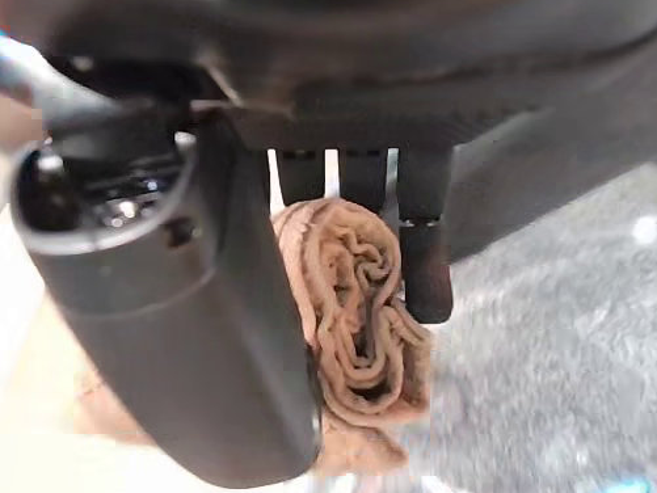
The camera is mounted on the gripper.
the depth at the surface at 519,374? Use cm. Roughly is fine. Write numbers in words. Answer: forty-three centimetres
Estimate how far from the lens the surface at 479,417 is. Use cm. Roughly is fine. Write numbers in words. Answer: forty-three centimetres
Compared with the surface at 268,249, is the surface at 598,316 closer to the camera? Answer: nope
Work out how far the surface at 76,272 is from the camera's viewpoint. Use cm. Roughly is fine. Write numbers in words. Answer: five centimetres
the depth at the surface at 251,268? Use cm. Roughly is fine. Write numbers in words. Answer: seven centimetres
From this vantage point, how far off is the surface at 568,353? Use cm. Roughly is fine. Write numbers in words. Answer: forty-one centimetres
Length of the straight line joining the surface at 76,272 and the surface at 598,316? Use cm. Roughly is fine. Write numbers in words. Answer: forty-eight centimetres
